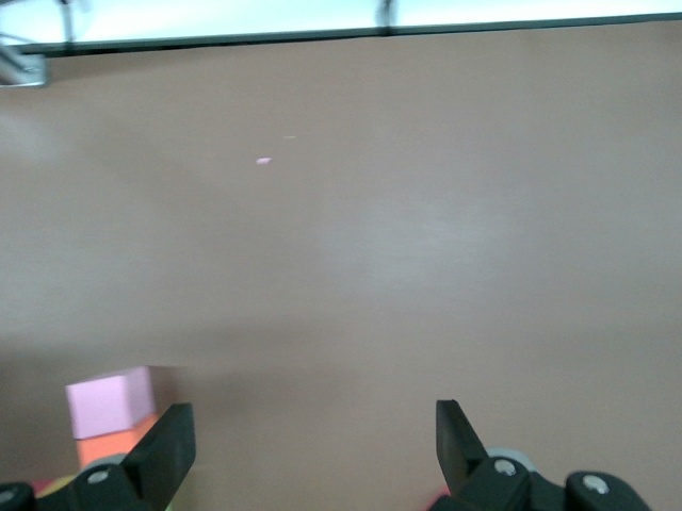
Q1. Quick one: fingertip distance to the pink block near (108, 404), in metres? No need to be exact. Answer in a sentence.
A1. From the fingertips, the distance to the pink block near (108, 404) comes to 0.40 m.

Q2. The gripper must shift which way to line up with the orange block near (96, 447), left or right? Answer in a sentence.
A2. To bring the tool in line with the orange block near (96, 447), nudge it left.

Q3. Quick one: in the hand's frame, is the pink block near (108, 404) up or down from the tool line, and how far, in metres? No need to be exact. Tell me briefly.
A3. Move 0.14 m down.

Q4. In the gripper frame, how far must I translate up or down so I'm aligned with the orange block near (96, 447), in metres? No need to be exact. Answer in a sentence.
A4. In the wrist view, the vertical jog that puts the tool tip in line with the orange block near (96, 447) is 0.18 m down.

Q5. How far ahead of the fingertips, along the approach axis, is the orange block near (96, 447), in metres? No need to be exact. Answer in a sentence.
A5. Only counting the approach direction, the orange block near (96, 447) is forward of the fingertip plane by 0.27 m.

